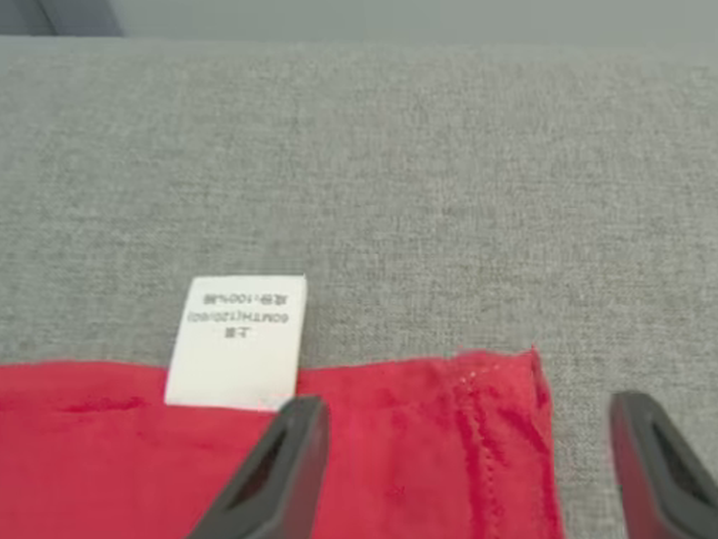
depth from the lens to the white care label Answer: 15.2 centimeters
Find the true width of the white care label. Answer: 2.7 centimeters
